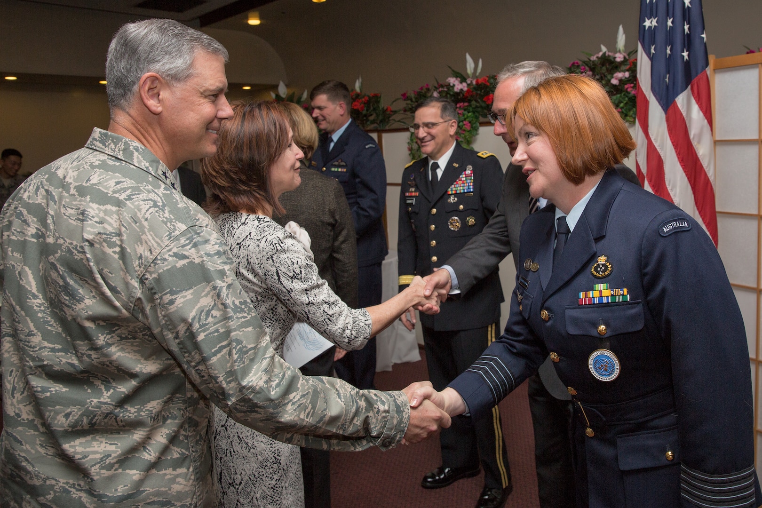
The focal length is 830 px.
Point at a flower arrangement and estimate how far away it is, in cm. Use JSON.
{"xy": [463, 98], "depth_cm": 487.3}
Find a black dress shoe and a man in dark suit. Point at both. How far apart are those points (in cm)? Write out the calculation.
Black dress shoe: at (447, 476), depth ≈ 371.2 cm
Man in dark suit: at (362, 200), depth ≈ 434.2 cm
Offset across the image ≈ 134.3 cm
Depth offset = 434.2 - 371.2 = 63.0 cm
Distance = sqrt(offset across the image^2 + depth offset^2) = sqrt(134.3^2 + 63.0^2) = 148.3 cm
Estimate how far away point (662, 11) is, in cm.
373.8
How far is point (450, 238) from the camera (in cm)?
370.6
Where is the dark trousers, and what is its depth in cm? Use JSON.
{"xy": [467, 429], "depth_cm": 366.8}
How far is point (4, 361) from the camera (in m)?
2.10
